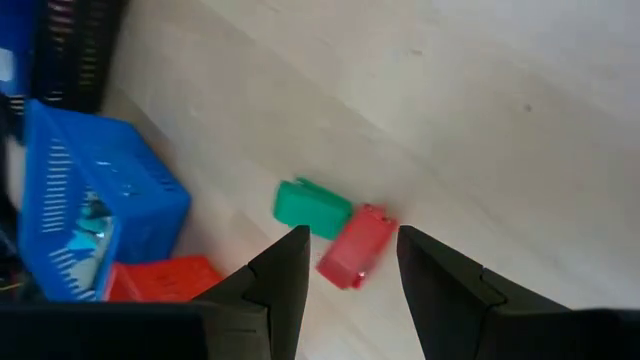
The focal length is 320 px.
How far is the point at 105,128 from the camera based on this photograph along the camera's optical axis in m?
0.22

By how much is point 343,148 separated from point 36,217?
10.39 inches

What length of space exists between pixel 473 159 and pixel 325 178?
0.231 feet

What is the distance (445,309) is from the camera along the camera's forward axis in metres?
0.07

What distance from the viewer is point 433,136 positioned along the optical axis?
0.442ft

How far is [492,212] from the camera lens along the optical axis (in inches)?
5.03

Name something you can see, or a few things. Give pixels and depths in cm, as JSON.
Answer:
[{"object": "green block", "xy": [312, 206], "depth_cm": 15.2}, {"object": "small red block", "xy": [355, 246], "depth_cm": 13.6}]

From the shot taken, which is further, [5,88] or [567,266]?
[5,88]

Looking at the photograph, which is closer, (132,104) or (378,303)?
(378,303)

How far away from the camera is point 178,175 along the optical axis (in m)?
0.23

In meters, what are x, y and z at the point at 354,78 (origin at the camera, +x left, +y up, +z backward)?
(-0.014, 0.048, -0.149)

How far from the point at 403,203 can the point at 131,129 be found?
209mm

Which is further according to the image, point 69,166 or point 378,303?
point 69,166

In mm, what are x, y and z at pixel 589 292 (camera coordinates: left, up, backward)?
(-96, -39, -115)

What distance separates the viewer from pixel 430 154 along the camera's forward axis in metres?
0.14

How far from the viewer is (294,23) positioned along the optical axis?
0.526 feet

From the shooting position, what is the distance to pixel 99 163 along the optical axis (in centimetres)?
19.1

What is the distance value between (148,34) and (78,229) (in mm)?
184
